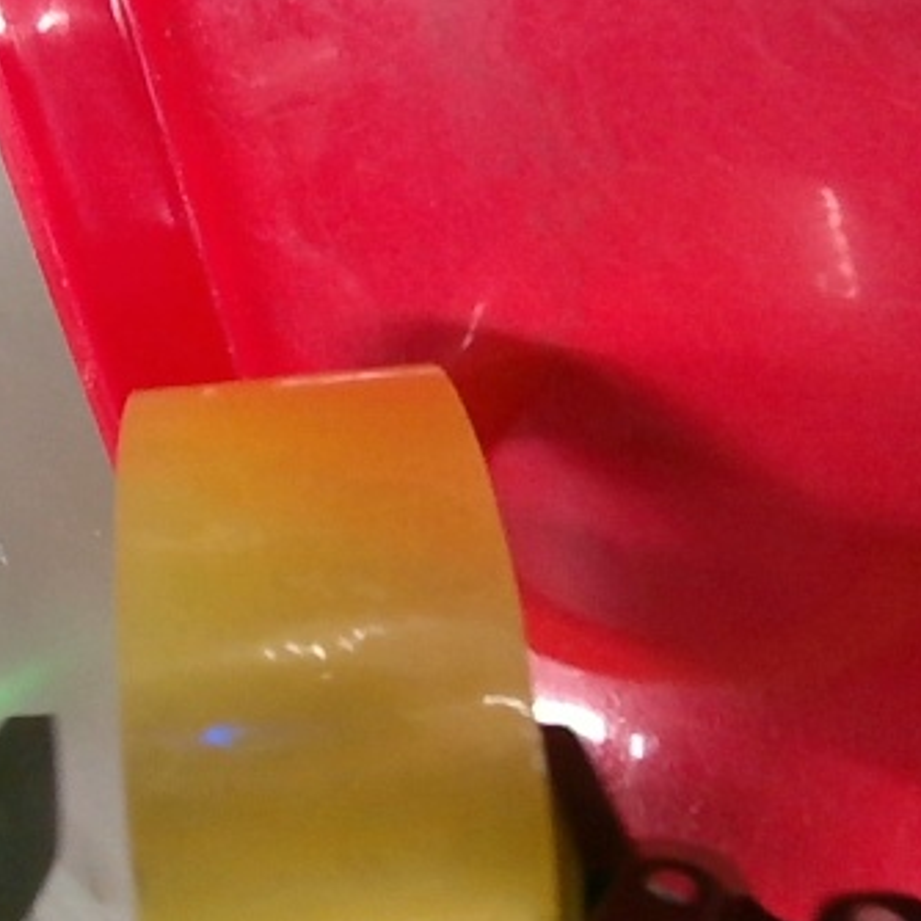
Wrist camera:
In the tool frame, the tray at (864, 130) is offset from the fingertips by 6.8 centimeters right, 9.3 centimeters up and 3.1 centimeters back.
The Euclidean distance from the gripper fingertips to the tape is 4.7 centimeters.
